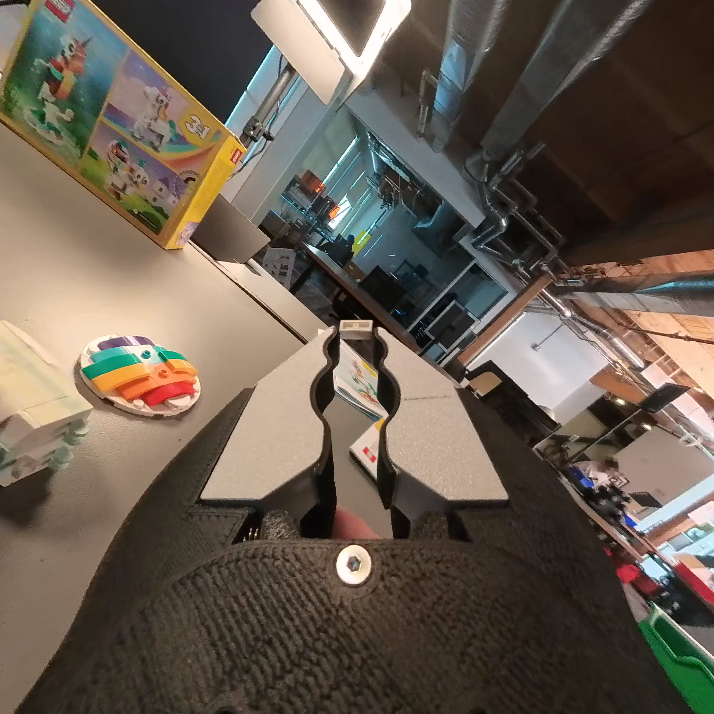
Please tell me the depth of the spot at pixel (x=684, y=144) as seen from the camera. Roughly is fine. 242 centimetres
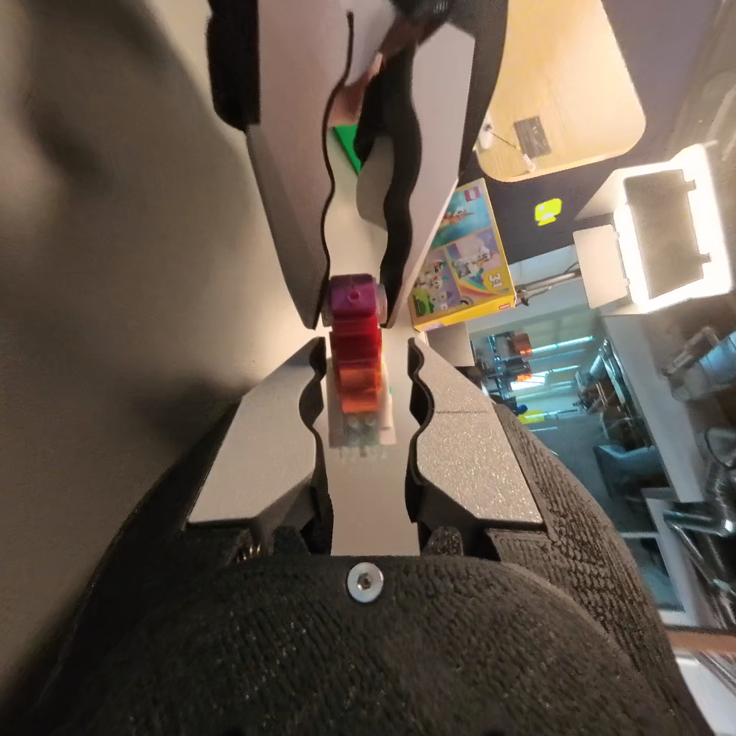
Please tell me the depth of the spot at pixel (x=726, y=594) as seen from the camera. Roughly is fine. 344 centimetres
